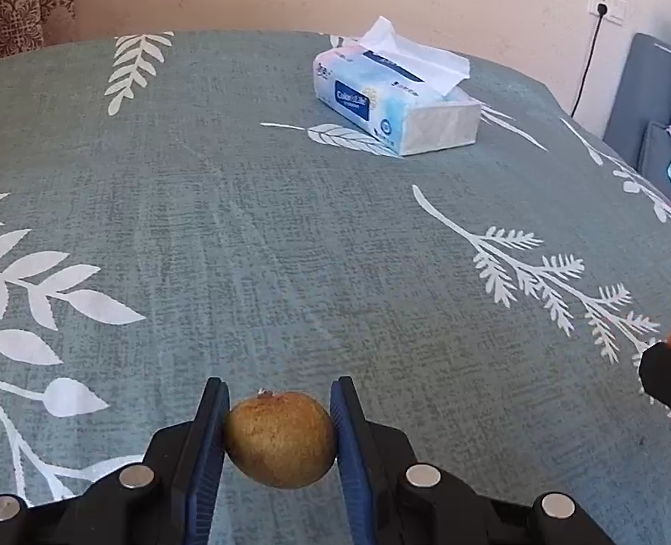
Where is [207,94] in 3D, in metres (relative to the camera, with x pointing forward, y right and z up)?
(0.368, -0.111, 0.160)

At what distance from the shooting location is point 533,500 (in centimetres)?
15.5

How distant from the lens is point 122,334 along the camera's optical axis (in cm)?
18.3

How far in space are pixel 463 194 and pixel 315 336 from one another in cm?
16.7

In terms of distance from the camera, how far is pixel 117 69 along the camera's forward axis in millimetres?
378

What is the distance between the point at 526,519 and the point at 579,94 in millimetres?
1603

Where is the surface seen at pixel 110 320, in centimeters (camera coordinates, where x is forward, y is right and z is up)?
(18.7, -10.2, -2.2)

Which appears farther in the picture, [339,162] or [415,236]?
[339,162]

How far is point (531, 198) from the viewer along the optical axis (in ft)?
1.07

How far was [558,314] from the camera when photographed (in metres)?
0.24

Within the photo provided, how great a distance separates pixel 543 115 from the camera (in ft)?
1.54

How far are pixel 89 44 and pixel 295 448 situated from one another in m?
0.50

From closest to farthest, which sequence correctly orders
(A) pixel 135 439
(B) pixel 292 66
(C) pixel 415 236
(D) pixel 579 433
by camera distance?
(A) pixel 135 439 < (D) pixel 579 433 < (C) pixel 415 236 < (B) pixel 292 66

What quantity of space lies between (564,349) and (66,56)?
0.52 meters

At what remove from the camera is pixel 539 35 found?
113.4 centimetres

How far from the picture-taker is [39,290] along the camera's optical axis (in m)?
0.19

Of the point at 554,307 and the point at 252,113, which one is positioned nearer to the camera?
the point at 554,307

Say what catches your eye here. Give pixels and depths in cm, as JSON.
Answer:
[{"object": "small brown fruit", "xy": [281, 439], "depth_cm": 10.1}, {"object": "tissue pack", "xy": [394, 104], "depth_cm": 31.3}]
